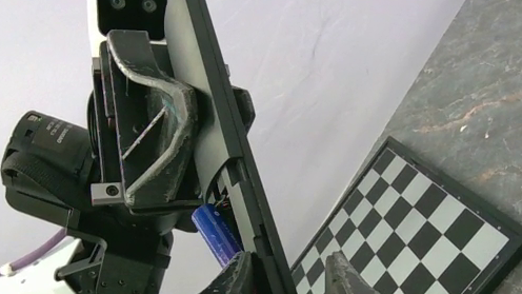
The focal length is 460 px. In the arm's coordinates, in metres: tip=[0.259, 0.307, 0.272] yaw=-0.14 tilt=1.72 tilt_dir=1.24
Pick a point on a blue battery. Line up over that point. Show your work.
Blue battery: at (215, 231)
Spot straight below the gripper: (289, 260)
Gap right in the picture ≈ -0.018 m
Gap up in the picture ≈ 0.017 m
Picture right, in the arm's axes = (cos(yaw), sin(yaw)) = (cos(-0.14), sin(-0.14)) = (0.990, -0.140)
Picture up, in the arm's axes = (-sin(yaw), cos(yaw)) = (0.140, 0.990)
Move = gap right × picture right + gap up × picture up = -0.018 × (0.990, -0.140) + 0.017 × (0.140, 0.990) = (-0.015, 0.019) m
New position = tip + move = (0.259, 0.307) + (-0.015, 0.019) = (0.244, 0.326) m
Distance to move = √((-0.015)² + 0.019²) = 0.024 m
Lined up before the move (within 0.02 m)? 0.024 ≥ 0.02, so no
